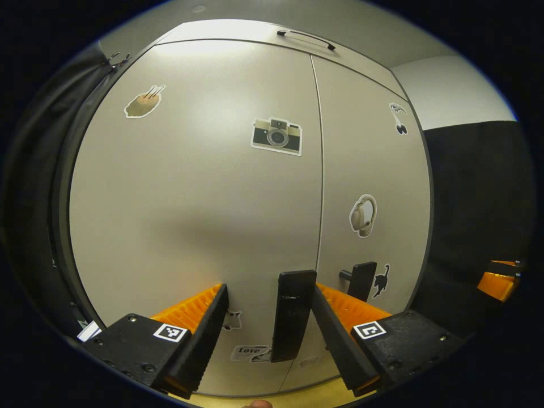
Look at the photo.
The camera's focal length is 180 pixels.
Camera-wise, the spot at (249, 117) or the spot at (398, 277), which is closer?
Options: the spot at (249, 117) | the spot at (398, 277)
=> the spot at (249, 117)
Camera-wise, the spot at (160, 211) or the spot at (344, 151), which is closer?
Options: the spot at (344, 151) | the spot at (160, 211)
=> the spot at (160, 211)
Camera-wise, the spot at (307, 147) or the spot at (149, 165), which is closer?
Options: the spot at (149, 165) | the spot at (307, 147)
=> the spot at (149, 165)
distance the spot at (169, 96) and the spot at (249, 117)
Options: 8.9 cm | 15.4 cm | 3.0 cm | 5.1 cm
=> 8.9 cm
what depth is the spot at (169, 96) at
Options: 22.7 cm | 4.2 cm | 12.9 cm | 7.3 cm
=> 12.9 cm
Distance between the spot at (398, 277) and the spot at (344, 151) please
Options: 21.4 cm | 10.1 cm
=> 21.4 cm
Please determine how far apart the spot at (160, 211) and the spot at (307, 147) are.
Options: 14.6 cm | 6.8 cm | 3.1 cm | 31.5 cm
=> 14.6 cm
